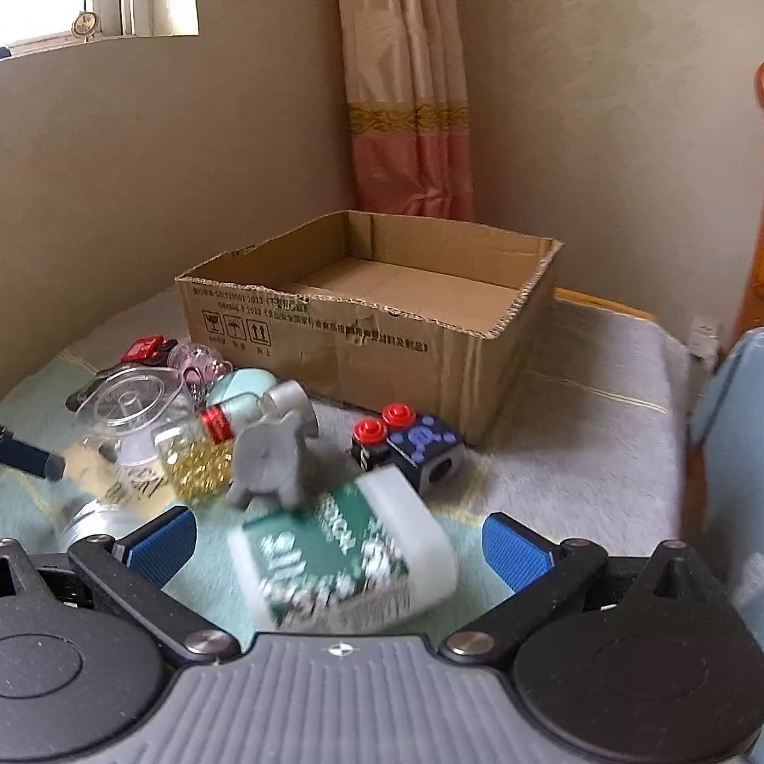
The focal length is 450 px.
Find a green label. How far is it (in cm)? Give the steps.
Location: (320, 557)
Edge pixels: (261, 594), (395, 543)
Size in the image = √((395 - 261)² + (594 - 543)²) = 143 px
True size ≈ 5.6 cm
Depth = focal length × true size / size in the image = 450 × 5.6 / 143 = 17.6 cm
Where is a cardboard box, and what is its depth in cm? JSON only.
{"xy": [370, 308], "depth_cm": 24.7}
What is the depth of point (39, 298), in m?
0.43
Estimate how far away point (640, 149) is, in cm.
71.4
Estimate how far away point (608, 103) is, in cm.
69.4
